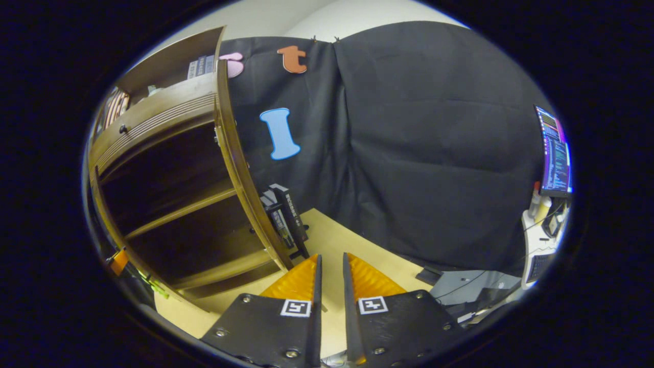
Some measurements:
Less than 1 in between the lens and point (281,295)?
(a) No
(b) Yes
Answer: a
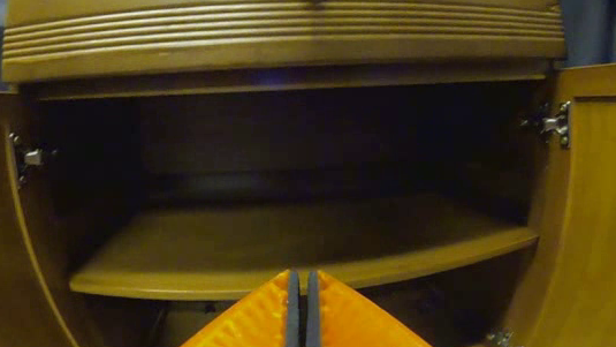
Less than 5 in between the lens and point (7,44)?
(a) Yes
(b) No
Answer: b
